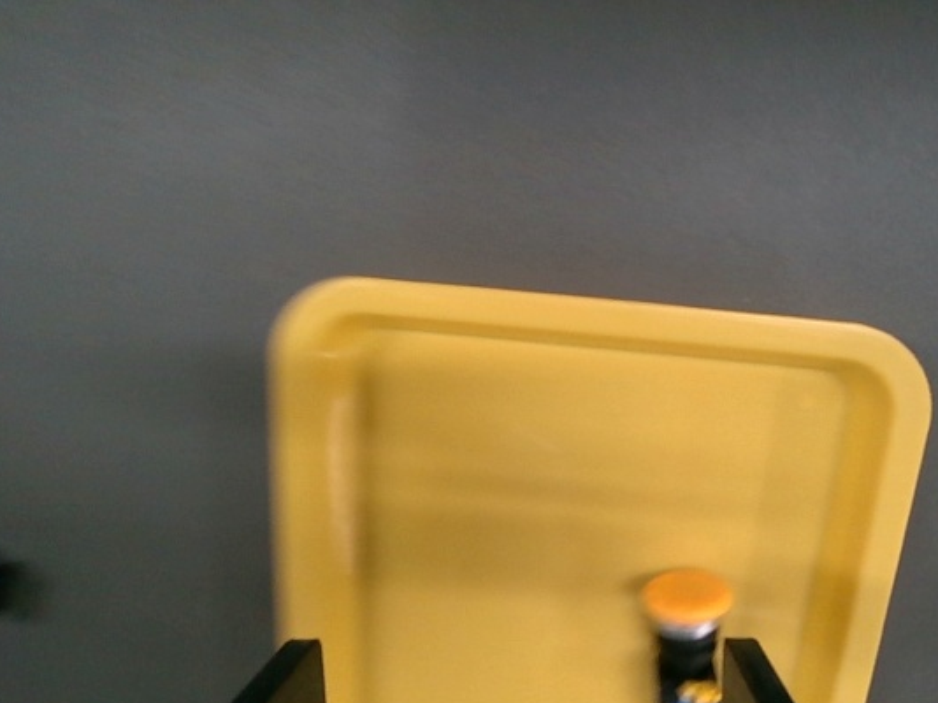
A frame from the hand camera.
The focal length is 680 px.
If this photo were printed as a transparency, would the yellow button at (680, 596) appear on the left or right when viewed face-up?
right
Does dragging the yellow button at (680, 596) leftward take it away from the middle of the image?
no
